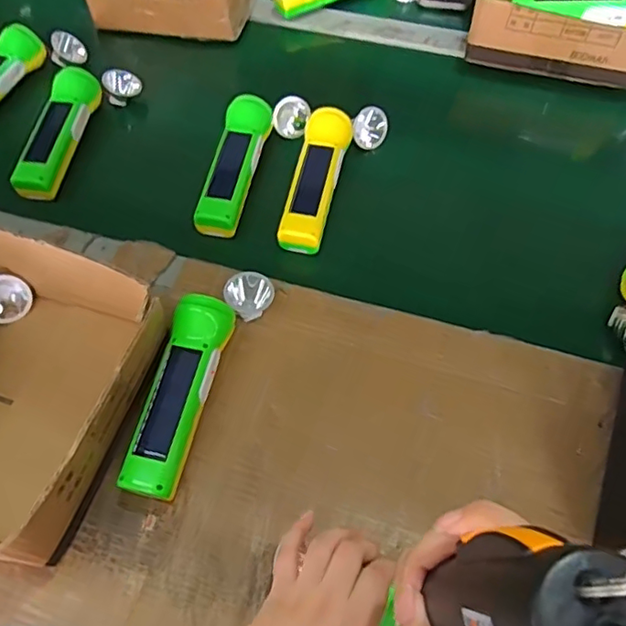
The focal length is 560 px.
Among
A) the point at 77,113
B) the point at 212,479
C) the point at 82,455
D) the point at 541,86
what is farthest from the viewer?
the point at 541,86

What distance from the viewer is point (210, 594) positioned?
1.336ft

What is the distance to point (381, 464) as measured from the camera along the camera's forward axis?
0.456 metres

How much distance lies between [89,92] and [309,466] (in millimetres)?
487

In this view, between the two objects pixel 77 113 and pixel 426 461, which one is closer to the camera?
pixel 426 461

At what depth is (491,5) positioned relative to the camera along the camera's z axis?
2.098ft

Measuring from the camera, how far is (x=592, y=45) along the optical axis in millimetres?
640

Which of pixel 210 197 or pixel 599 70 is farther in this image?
pixel 599 70

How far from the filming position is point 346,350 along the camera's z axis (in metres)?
0.507

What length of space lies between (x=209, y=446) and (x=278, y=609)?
5.95 inches

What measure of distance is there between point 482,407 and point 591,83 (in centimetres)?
45.9

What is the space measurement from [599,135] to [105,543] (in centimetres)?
75.9

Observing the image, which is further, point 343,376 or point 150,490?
point 343,376

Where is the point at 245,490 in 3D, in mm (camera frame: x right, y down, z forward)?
(-52, 137, 435)

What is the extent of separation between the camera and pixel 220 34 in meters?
0.722

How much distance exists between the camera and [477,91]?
73.8 cm

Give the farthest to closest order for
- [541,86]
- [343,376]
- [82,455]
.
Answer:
[541,86] > [343,376] > [82,455]

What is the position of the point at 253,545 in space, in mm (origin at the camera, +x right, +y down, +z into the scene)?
(-44, 175, 423)

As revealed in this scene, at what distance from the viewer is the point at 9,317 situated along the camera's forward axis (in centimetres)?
50.7

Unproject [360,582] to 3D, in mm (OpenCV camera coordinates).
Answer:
(30, 171, 356)

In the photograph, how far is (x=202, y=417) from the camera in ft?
1.537

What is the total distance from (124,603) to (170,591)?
0.033 m

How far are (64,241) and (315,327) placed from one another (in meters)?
0.276
